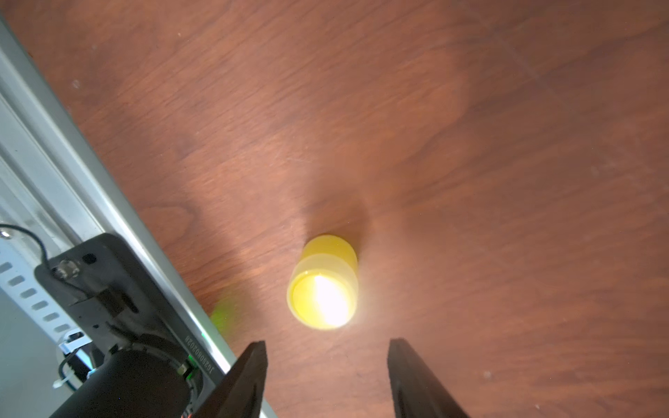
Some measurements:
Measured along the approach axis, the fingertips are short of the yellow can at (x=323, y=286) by 1.7 centimeters.
